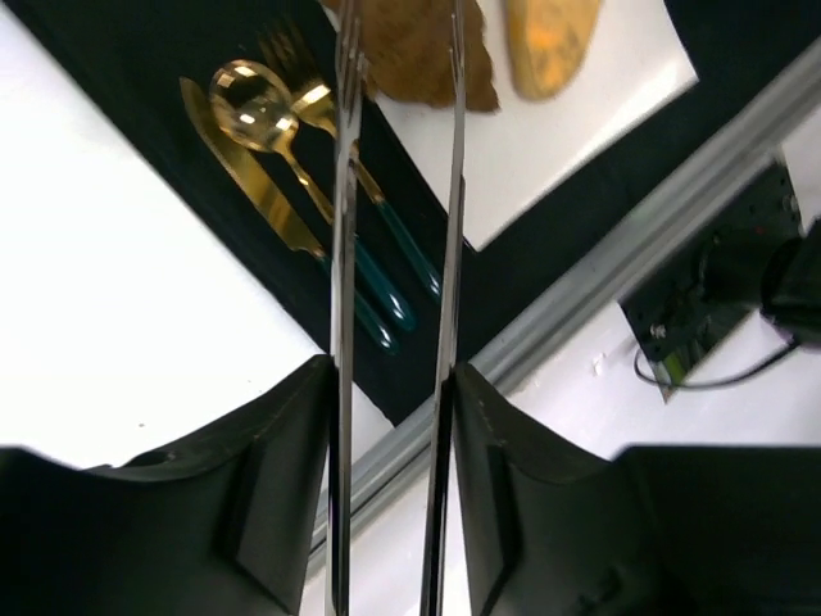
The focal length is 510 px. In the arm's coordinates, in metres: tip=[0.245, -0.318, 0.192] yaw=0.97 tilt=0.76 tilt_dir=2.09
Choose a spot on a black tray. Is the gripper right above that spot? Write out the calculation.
Black tray: pixel (130, 51)
Spot straight below the gripper: (294, 283)
Offset right in the image: about -0.076 m
Offset up in the image: about 0.121 m
Image right, in the arm's axes = (cos(yaw), sin(yaw)) = (cos(0.97), sin(0.97)) = (0.565, 0.825)
Image up, in the arm's axes = (-sin(yaw), cos(yaw)) = (-0.825, 0.565)
Move = offset right * image right + offset up * image up = -0.076 * (0.565, 0.825) + 0.121 * (-0.825, 0.565) = (-0.143, 0.006) m
New position = tip + move = (0.245, -0.318) + (-0.143, 0.006) = (0.102, -0.312) m
Length of the move = sqrt((-0.143)^2 + 0.006^2) = 0.143 m
Lined up (within 0.02 m)? 0.143 >= 0.02, so no
